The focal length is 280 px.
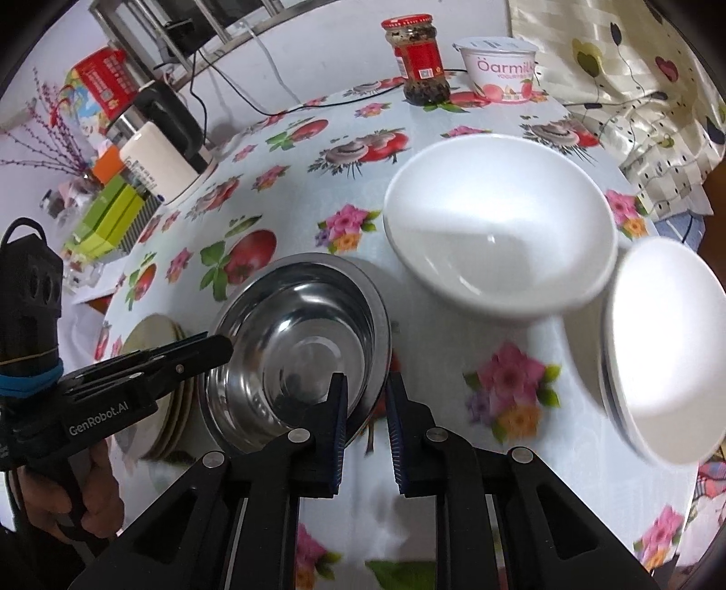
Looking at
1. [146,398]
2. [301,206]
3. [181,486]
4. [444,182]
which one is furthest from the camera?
[301,206]

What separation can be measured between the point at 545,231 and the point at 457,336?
0.269ft

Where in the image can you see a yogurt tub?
(499, 71)

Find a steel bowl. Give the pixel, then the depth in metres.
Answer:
[300,336], 0.187 metres

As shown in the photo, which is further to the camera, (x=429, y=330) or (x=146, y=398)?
(x=429, y=330)

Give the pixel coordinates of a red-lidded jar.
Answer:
[420,61]

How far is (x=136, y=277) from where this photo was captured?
367mm

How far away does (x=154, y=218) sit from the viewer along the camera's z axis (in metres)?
0.460

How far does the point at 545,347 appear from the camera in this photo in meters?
0.136

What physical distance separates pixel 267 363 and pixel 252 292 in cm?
5.0

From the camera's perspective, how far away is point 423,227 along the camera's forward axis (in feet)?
0.426

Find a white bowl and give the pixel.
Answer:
[499,227]

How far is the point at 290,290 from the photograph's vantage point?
0.600 feet

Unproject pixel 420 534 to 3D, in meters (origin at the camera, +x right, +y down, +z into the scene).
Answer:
(0.032, 0.123, 0.114)

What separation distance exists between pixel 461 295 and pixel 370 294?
0.057 m

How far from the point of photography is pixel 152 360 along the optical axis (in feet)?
0.413

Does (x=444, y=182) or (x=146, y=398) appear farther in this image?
(x=444, y=182)

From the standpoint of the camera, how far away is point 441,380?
151 mm

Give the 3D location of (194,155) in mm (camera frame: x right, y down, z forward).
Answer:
(-311, -285, 392)

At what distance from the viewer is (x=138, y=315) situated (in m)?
0.308

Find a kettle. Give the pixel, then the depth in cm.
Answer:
(159, 150), 33.5 cm

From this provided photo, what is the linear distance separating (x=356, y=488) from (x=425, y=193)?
6.56 inches
